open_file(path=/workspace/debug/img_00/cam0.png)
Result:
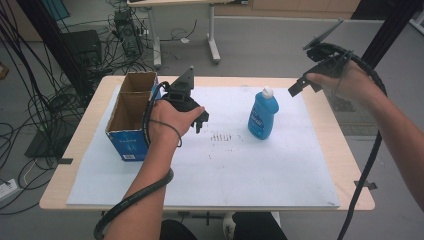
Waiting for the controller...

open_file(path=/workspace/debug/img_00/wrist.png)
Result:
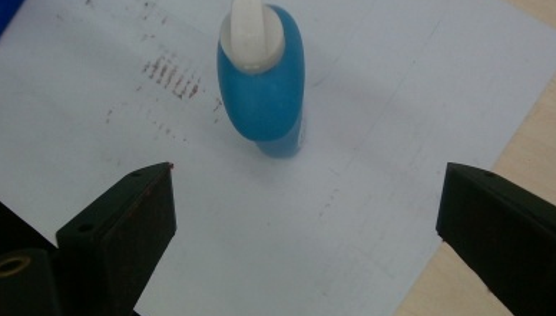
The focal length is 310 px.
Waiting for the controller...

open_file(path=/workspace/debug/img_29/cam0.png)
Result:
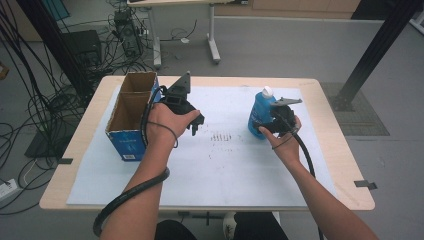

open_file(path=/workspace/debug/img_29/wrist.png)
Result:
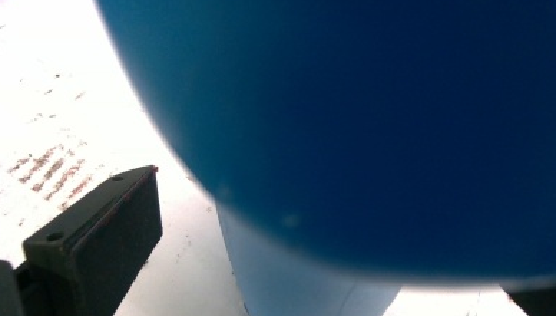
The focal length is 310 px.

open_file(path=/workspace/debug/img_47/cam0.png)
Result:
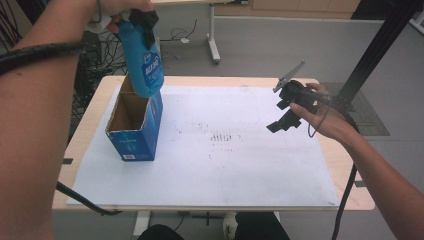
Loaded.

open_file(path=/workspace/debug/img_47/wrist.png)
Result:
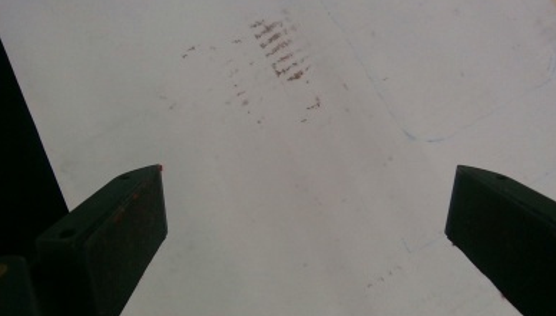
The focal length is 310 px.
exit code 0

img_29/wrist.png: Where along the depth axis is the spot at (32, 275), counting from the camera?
Approx. 0.062 metres
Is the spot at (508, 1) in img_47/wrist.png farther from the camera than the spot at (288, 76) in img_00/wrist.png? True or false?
True
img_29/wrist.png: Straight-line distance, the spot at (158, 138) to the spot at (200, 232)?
Approx. 0.072 metres
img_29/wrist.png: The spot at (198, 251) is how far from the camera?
Approx. 0.159 metres
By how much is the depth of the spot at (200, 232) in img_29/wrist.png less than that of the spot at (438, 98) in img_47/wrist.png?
0.130 metres
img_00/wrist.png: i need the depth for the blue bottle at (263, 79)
Approx. 0.172 metres
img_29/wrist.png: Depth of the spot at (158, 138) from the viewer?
Approx. 0.200 metres
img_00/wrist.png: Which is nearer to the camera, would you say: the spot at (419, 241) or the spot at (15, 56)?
The spot at (419, 241)
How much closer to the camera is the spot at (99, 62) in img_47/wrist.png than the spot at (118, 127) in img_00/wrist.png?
0.064 metres
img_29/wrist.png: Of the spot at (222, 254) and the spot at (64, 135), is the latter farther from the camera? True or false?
True
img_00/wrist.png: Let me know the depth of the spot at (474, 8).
Approx. 0.335 metres
